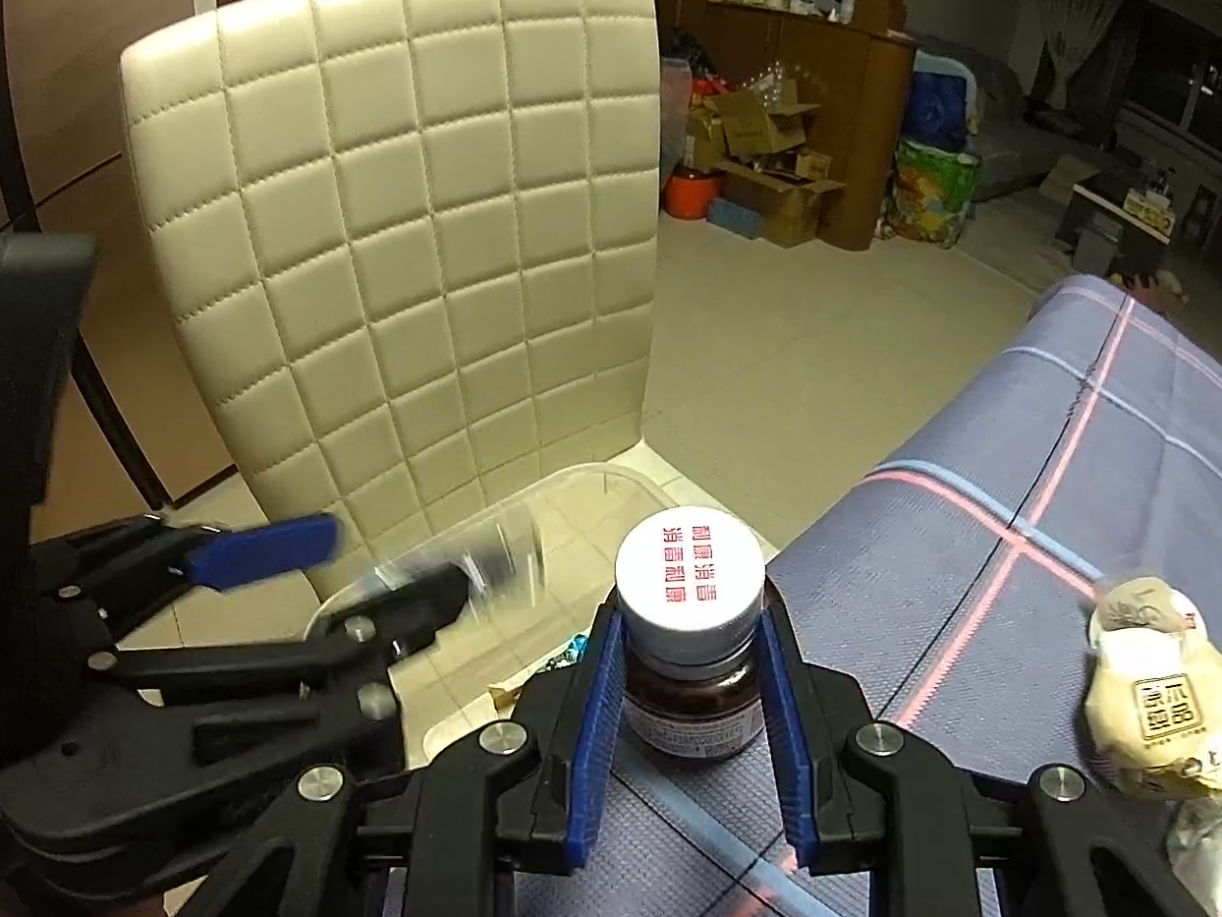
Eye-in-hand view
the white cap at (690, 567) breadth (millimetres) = 27
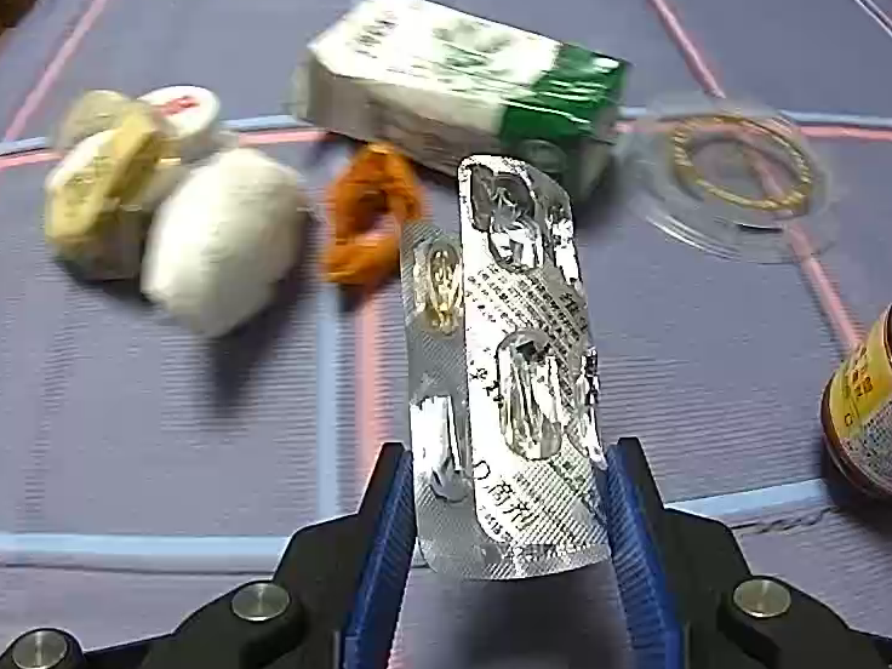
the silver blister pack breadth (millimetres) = 31
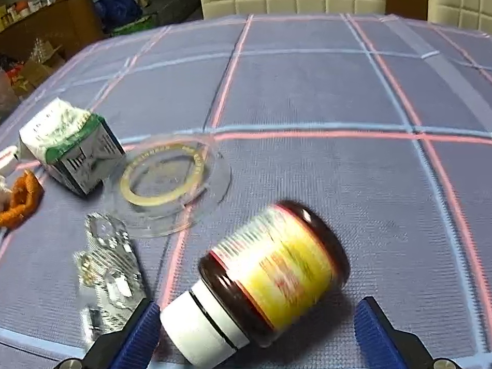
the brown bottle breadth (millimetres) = 38
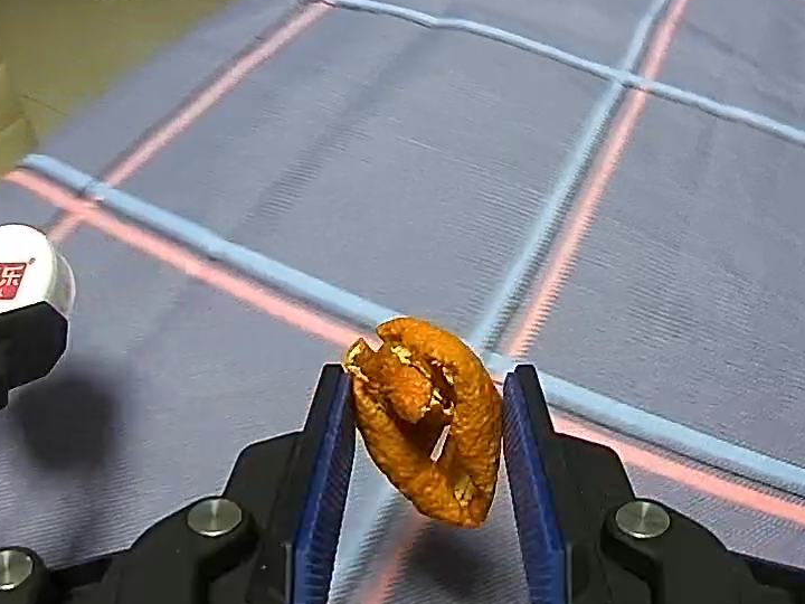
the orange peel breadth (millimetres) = 23
